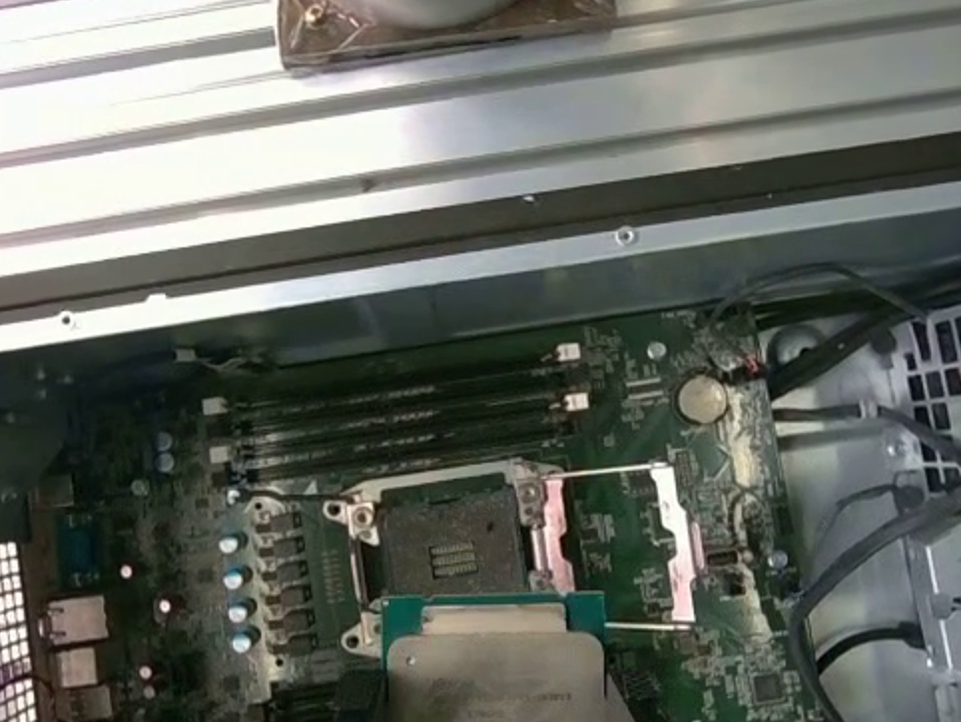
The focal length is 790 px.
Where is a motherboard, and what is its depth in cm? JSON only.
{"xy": [256, 499], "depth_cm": 33.7}
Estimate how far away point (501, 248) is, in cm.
19.1
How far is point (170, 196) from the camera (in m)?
0.373
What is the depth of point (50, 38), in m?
0.380
